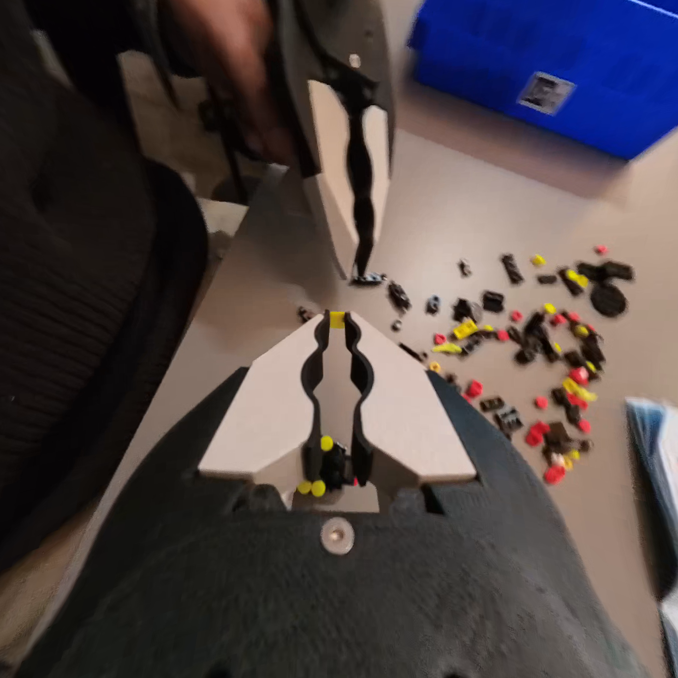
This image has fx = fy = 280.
how far is the surface at (303, 67) from the surface at (198, 487) in real life
Use a full sentence.

The estimated distance from the surface at (303, 67) to the surface at (198, 487) is 178 mm.

Looking at this photo, what's the depth of the surface at (373, 278)? Use a full sentence.

The camera's distance to the surface at (373, 278) comes out to 223 mm.

Please tell me the depth of the surface at (303, 67) as seen from the camera. Use a full sentence.

From the lens, the surface at (303, 67) is about 135 mm away.

